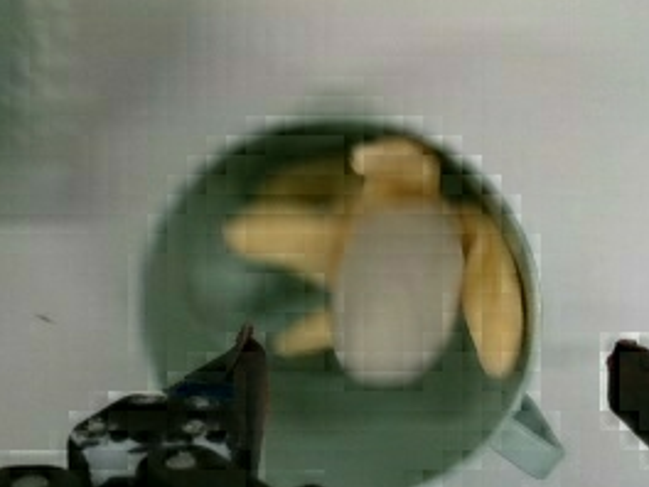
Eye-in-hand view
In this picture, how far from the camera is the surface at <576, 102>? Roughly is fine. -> 0.32 m
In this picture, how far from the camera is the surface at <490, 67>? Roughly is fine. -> 0.32 m
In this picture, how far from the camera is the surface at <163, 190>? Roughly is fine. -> 0.31 m
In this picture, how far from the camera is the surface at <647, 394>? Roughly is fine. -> 0.15 m
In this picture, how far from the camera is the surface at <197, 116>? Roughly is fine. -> 0.31 m
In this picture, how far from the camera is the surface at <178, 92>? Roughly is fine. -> 0.31 m
